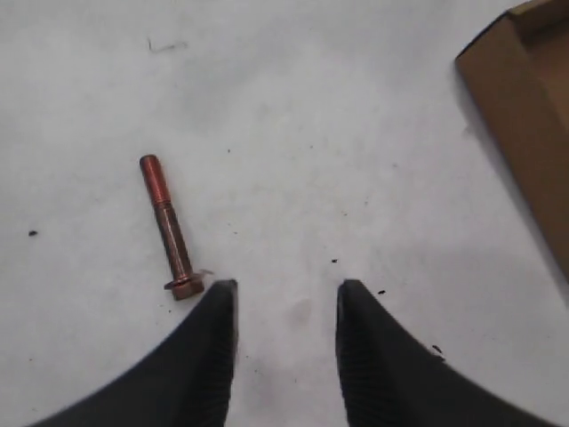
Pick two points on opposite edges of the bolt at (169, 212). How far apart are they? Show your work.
Real span ≈ 6.8 cm
Opposite edges: (159, 162), (186, 297)
Span in pixels = sqrt((186 - 159)^2 + (297 - 162)^2) = 138 px
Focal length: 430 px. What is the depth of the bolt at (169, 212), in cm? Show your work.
Distance from the camera = focal length * real span / span in pixels = 430 * 6.8 / 138 = 21.2 cm
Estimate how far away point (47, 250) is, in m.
0.208
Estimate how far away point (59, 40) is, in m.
0.220
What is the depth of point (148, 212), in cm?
21.7
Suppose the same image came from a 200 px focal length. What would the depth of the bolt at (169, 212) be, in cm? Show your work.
Distance from the camera = focal length * real span / span in pixels = 200 * 6.8 / 138 = 9.9 cm
